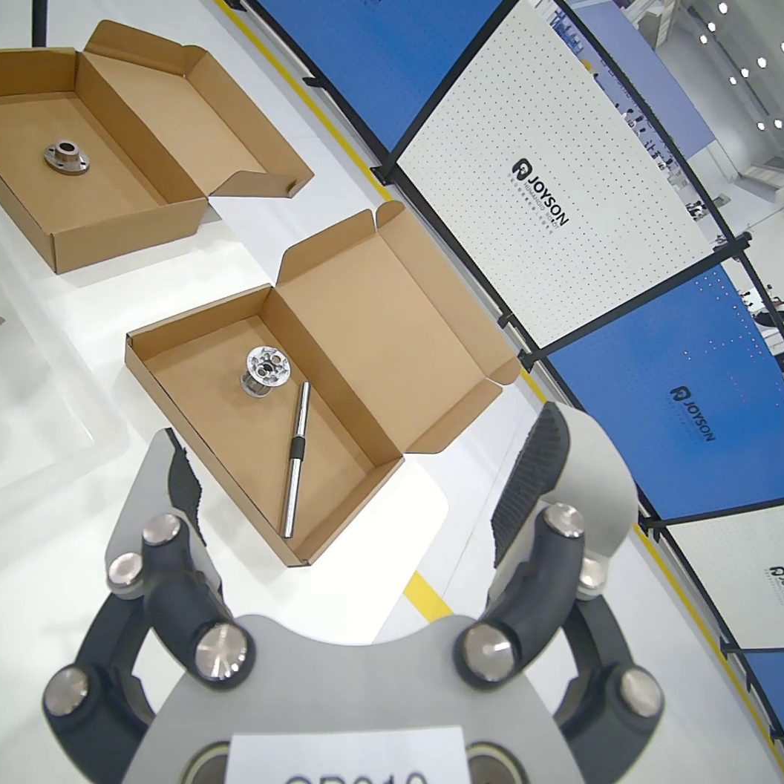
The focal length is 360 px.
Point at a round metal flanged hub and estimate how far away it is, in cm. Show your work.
Position in the image: (64, 156)
Endpoints: (52, 143), (79, 174)
Apparent size = sqrt((79 - 52)^2 + (174 - 143)^2) = 41 px
Actual size ≈ 5.2 cm
Distance = focal length * actual size / apparent size = 360 * 5.2 / 41 = 45.7 cm
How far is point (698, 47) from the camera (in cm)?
287.8
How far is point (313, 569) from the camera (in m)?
0.44
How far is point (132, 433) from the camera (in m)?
0.39
